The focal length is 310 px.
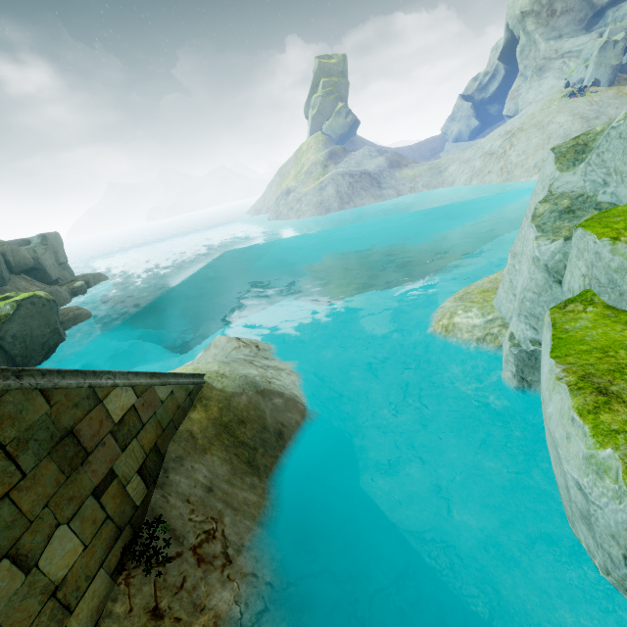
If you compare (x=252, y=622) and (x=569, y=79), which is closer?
(x=252, y=622)

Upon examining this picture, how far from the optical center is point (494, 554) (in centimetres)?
437

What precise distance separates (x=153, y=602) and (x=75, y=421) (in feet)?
7.75

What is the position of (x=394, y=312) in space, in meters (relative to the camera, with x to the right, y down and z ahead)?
(2.92, -0.05, 11.34)

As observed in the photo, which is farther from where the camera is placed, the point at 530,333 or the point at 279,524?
the point at 530,333

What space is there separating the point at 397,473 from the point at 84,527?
4.75 meters

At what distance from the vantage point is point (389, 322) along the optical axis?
10688mm

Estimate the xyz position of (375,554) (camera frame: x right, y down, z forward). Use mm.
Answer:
(912, 3527, 4598)

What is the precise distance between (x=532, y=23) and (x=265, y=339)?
5389 cm

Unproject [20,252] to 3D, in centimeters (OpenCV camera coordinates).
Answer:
(-2353, -491, 2514)

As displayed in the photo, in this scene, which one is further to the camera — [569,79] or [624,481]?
[569,79]

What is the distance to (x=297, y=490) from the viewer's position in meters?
5.69

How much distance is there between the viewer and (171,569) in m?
4.04

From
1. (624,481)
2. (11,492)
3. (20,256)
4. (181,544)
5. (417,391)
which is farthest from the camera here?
(20,256)

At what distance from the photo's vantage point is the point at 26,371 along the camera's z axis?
128 inches

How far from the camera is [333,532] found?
497 cm

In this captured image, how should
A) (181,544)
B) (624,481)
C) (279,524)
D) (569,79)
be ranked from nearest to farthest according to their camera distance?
(624,481) → (181,544) → (279,524) → (569,79)

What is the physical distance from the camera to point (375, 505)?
17.5ft

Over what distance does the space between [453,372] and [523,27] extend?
5457 cm

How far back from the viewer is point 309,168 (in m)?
48.9

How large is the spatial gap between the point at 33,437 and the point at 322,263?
33497mm

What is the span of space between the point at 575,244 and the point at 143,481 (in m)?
7.04

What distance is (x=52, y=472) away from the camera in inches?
127
